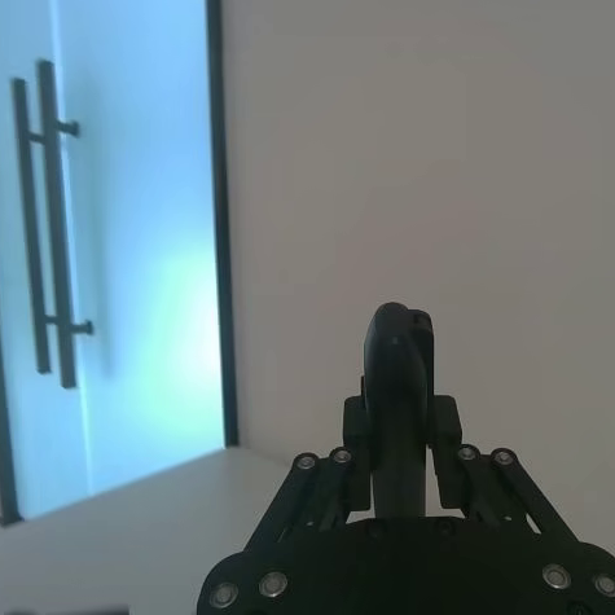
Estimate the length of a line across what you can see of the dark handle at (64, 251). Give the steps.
True size ~ 106.3 cm
Endpoints: (51, 63), (74, 386)
Apparent size = sqrt((74 - 51)**2 + (386 - 63)**2) = 324 px
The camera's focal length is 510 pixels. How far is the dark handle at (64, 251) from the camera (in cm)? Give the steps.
Depth = focal length * true size / apparent size = 510 * 106.3 / 324 = 167.3 cm
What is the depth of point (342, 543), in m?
0.112
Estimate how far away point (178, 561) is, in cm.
57.0
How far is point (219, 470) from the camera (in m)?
0.813
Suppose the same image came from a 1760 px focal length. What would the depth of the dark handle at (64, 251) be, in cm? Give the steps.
Depth = focal length * true size / apparent size = 1760 * 106.3 / 324 = 577.4 cm
